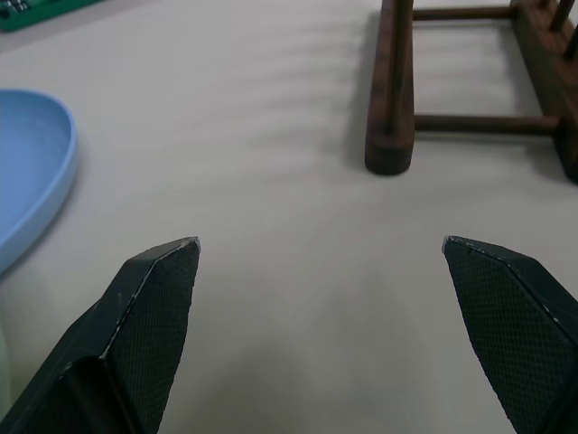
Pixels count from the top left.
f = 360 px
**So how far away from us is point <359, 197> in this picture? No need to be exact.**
17 centimeters

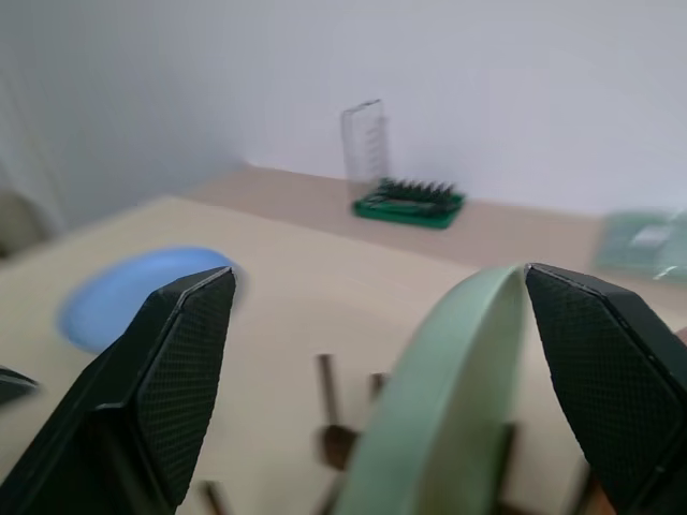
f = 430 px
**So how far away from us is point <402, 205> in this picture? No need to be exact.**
63 centimeters

